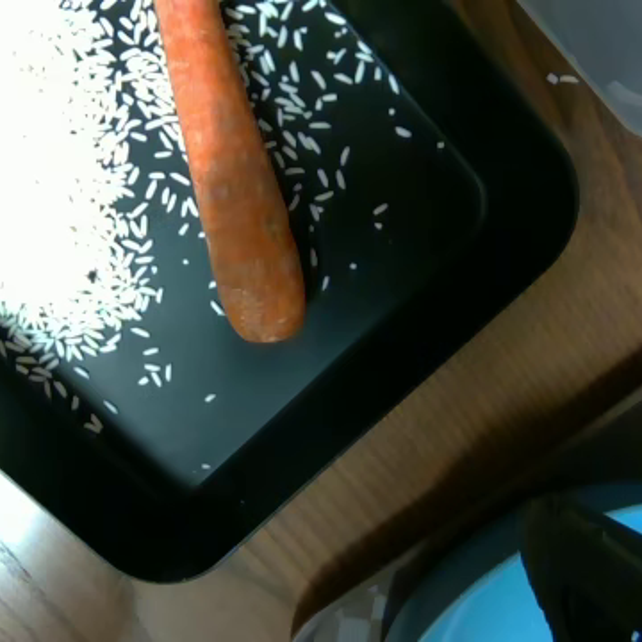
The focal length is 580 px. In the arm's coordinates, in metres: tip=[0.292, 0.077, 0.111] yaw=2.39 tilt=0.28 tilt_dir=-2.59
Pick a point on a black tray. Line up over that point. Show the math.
Black tray: at (164, 510)
Spot straight below the gripper: (223, 353)
Gap right in the picture ~ -0.023 m
Gap up in the picture ~ -0.061 m
Picture right, in the arm's axes = (cos(yaw), sin(yaw)) = (cos(2.39), sin(2.39)) = (-0.731, 0.683)
Picture up, in the arm's axes = (-sin(yaw), cos(yaw)) = (-0.683, -0.731)
Move = gap right * picture right + gap up * picture up = -0.023 * (-0.731, 0.683) + (-0.061) * (-0.683, -0.731) = (0.058, 0.029) m
Target = tip + move = (0.292, 0.077) + (0.058, 0.029) = (0.350, 0.106) m
Length of the move = sqrt(0.058**2 + 0.029**2) = 0.065 m
Lined up to begin with (within 0.02 m)? 0.065 >= 0.02, so no
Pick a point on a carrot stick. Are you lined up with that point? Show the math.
Carrot stick: at (255, 266)
Spot straight below the gripper: (223, 353)
Gap right in the picture ~ 0.009 m
Gap up in the picture ~ 0.034 m
Picture right, in the arm's axes = (cos(yaw), sin(yaw)) = (cos(2.39), sin(2.39)) = (-0.731, 0.683)
Picture up, in the arm's axes = (-sin(yaw), cos(yaw)) = (-0.683, -0.731)
Move = gap right * picture right + gap up * picture up = 0.009 * (-0.731, 0.683) + 0.034 * (-0.683, -0.731) = (-0.030, -0.019) m
Target = tip + move = (0.292, 0.077) + (-0.030, -0.019) = (0.262, 0.058) m
Length of the move = sqrt((-0.030)**2 + (-0.019)**2) = 0.036 m
Lined up (within 0.02 m)? 0.036 >= 0.02, so no
